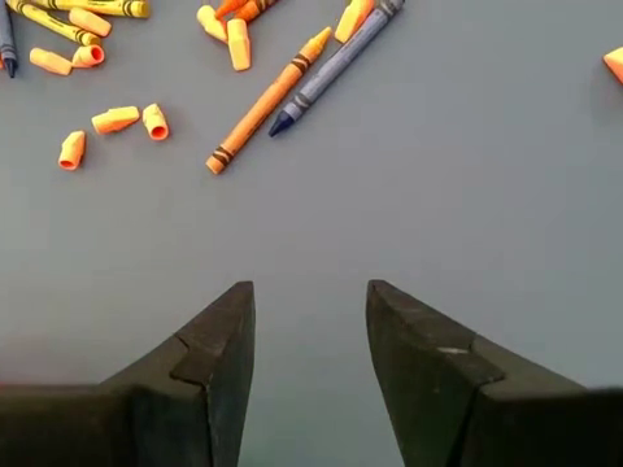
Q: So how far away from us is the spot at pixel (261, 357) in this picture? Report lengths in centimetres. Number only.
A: 19.1
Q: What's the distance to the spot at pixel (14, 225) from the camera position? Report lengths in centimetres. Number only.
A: 23.4
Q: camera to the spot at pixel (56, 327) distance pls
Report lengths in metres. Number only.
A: 0.215
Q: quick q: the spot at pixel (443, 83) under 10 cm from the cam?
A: Nope.
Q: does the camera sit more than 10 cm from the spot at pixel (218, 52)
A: Yep.
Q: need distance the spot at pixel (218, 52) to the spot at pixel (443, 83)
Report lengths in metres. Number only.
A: 0.120
